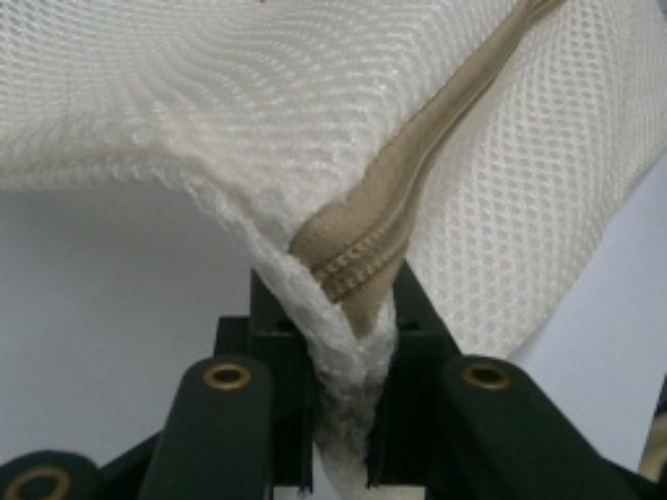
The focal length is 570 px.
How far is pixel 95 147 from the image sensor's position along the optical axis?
0.087 meters

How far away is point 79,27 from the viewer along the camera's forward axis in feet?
0.555

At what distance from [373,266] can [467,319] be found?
0.055 m

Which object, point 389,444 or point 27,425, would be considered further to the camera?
point 27,425

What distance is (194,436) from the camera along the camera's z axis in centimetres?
5.9

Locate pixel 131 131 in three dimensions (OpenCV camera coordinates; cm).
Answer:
(-3.1, -1.8, 8.4)

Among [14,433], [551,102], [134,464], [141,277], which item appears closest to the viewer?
[134,464]

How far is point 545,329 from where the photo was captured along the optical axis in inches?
7.07

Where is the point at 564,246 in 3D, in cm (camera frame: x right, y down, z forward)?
(6.1, -0.1, 15.9)

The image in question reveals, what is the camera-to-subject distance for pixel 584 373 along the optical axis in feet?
0.581

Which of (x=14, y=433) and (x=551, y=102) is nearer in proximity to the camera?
(x=14, y=433)

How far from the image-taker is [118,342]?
0.133 meters

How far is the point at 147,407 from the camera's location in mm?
127

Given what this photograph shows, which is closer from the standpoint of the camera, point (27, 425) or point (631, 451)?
point (27, 425)

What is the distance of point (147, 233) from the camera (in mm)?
151

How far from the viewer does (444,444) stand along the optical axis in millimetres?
73

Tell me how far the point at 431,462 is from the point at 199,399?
34mm

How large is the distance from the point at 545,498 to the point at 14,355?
0.116 m

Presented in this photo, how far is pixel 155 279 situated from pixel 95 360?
1.04 inches

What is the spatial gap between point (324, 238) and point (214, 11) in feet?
0.485

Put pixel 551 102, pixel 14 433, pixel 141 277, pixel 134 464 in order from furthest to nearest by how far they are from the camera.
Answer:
pixel 551 102 > pixel 141 277 > pixel 14 433 > pixel 134 464

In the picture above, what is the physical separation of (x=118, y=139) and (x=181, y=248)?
7.0cm

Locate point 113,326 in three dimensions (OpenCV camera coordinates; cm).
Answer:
(-5.5, 1.9, 13.4)
